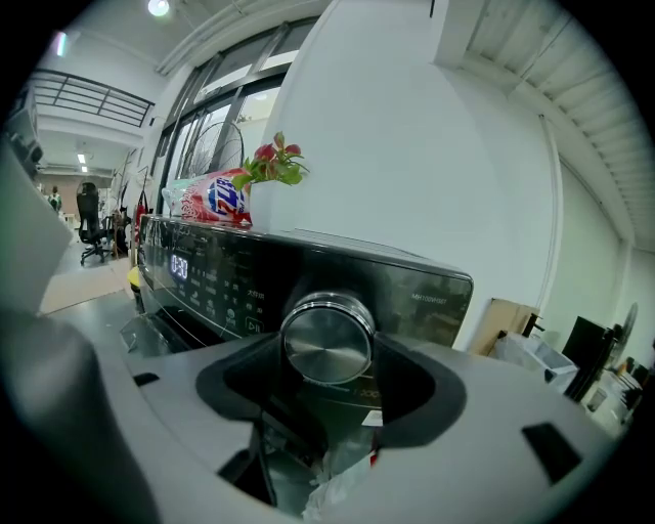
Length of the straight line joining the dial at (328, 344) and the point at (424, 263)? Approximately 0.085 meters
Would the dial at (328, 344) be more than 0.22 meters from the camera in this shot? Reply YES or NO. NO
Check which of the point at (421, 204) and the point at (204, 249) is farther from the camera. The point at (421, 204)
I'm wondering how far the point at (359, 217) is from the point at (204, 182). Approximately 0.720 meters
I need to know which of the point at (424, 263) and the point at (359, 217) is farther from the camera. The point at (359, 217)
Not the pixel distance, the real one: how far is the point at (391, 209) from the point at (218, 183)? Approximately 0.772 meters
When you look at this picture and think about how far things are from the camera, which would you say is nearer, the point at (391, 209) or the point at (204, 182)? The point at (204, 182)
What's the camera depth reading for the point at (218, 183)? Approximately 0.278 meters
